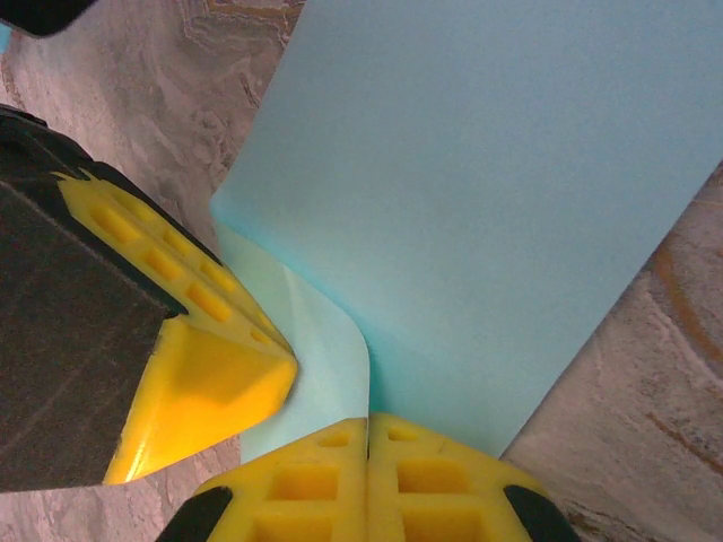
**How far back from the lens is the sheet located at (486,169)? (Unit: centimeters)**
8.6cm.

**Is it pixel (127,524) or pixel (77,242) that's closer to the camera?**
Pixel (77,242).

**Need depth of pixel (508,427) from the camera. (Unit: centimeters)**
8.2cm.

